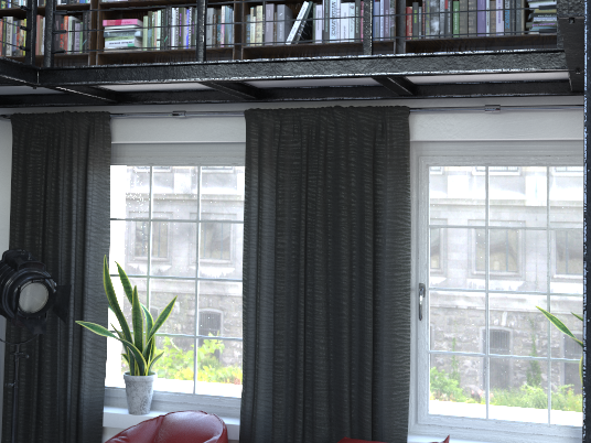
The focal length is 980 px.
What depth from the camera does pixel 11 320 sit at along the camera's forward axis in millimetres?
5167

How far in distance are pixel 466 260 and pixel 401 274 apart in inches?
15.6

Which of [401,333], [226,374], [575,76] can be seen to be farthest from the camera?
[226,374]

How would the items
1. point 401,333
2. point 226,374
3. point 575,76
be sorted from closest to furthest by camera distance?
point 575,76 → point 401,333 → point 226,374

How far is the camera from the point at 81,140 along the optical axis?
5.80 m

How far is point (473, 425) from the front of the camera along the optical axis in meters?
5.37

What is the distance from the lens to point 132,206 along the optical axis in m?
5.99

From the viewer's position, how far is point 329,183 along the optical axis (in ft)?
17.7

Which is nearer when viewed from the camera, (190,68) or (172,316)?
(190,68)

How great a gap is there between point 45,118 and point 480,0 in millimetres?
2684

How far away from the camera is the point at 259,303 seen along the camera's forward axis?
5.45 metres

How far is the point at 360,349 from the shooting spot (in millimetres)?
5313

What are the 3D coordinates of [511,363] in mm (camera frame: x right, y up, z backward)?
(1143, -747, -5340)

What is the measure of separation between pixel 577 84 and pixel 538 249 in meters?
0.99

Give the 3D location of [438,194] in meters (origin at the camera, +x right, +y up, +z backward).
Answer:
(0.79, 0.15, -5.45)

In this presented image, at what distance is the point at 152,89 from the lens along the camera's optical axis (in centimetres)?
567

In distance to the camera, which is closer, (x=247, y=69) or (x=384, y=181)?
(x=247, y=69)

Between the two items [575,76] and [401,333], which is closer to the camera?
[575,76]

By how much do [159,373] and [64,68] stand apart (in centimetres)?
201

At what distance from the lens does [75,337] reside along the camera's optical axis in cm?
577

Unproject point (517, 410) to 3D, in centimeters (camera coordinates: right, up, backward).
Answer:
(117, -99, -533)

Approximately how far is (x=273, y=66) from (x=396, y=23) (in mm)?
855

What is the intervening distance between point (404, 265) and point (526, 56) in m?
1.46
